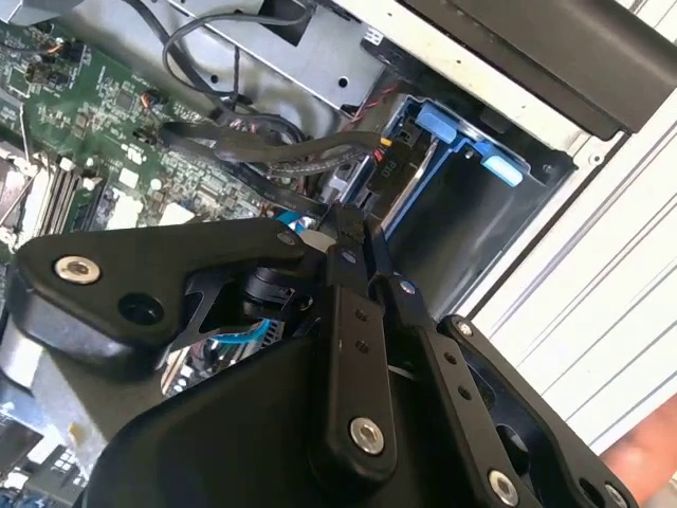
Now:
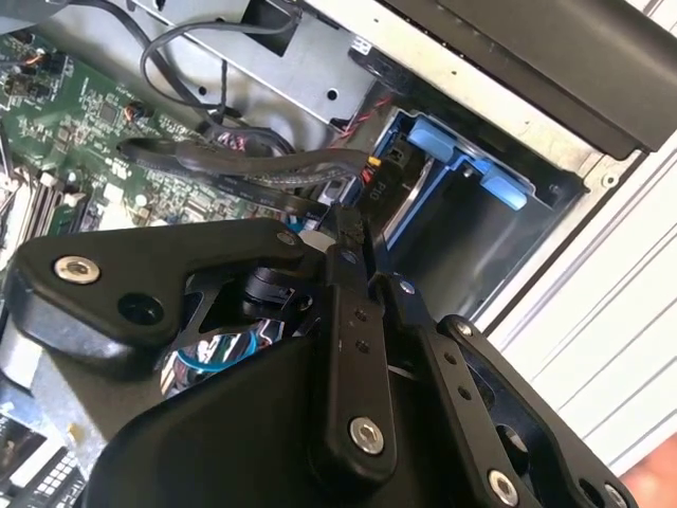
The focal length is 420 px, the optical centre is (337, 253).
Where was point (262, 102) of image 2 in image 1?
[272, 90]
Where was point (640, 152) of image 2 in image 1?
[623, 133]
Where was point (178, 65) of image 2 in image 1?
[191, 54]
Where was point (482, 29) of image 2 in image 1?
[483, 21]
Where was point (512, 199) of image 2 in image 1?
[509, 177]
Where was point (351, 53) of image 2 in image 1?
[364, 43]
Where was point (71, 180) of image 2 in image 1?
[88, 165]
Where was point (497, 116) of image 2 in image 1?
[496, 101]
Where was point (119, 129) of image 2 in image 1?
[134, 116]
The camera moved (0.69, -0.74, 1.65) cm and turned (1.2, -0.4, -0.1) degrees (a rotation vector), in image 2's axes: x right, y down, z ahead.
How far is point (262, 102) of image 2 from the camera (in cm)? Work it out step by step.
Match in image 1: (272, 90)
Lens distortion: small
With the camera's turn undone = (272, 90) rotated by (-1.2, 0.4, 0.1) degrees = (276, 100)
Disparity in x = 276 - 262 = 14 px
Pixels from centre = 276 - 337 = -61 px
Depth = (focal length * move right - pixels from centre * move ahead) / disparity = (420 * 0.69 - (-61) * 1.65) / 14 = (289.8 - (-100.65)) / 14 = 390.45 / 14 = 27.9 cm
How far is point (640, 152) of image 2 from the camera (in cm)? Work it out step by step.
Match in image 1: (623, 133)
Lens distortion: small
With the camera's turn undone = (623, 133) rotated by (-1.2, 0.4, 0.1) degrees = (626, 142)
Disparity in x = 626 - 640 = -14 px
Pixels from centre = 626 - 337 = 289 px
Depth = (focal length * move right - pixels from centre * move ahead) / disparity = (420 * 0.69 - 289 * 1.65) / (-14) = (289.8 - 476.85) / (-14) = -187.05 / (-14) = 13.4 cm
